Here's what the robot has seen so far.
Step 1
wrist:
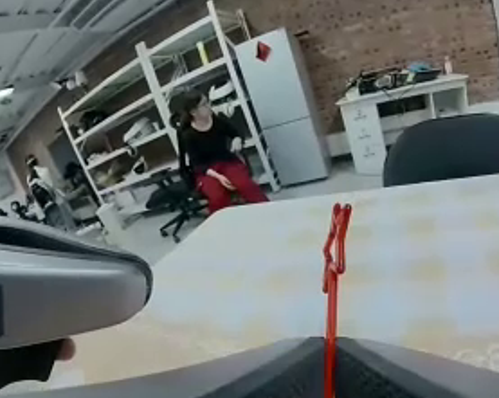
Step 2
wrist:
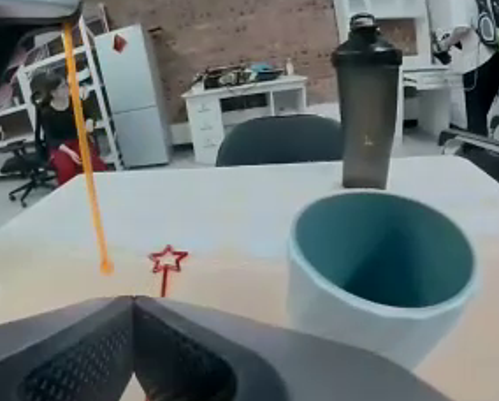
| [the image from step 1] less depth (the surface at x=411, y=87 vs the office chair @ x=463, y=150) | office chair @ x=463, y=150 |
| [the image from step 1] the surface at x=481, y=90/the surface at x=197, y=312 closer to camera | surface at x=197, y=312 |
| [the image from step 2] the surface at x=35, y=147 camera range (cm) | 201 |
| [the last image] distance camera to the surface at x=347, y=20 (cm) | 250 |
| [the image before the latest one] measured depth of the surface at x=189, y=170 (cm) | 262 |
